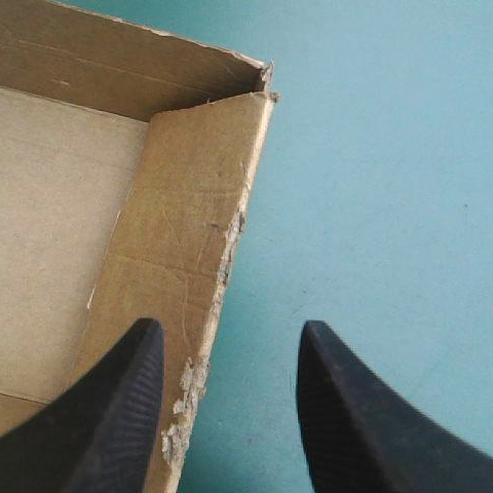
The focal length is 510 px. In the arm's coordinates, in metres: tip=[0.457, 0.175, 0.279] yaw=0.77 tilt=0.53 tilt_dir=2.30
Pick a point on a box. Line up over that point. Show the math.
Box: pixel (78, 148)
Spot straight below the gripper: (216, 327)
Gap right in the image ≈ -0.085 m
Gap up in the image ≈ 0.103 m
Image right, in the arm's axes = (cos(yaw), sin(yaw)) = (cos(0.77), sin(0.77)) = (0.718, 0.696)
Image up, in the arm's axes = (-sin(yaw), cos(yaw)) = (-0.696, 0.718)
Move = gap right · image right + gap up · image up = -0.085 · (0.718, 0.696) + 0.103 · (-0.696, 0.718) = (-0.133, 0.015) m
Goal = tip + move = (0.457, 0.175) + (-0.133, 0.015) = (0.324, 0.190) m
Distance to move = √((-0.133)² + 0.015²) = 0.134 m
Lined up before the move (within 0.02 m)? 0.134 ≥ 0.02, so no
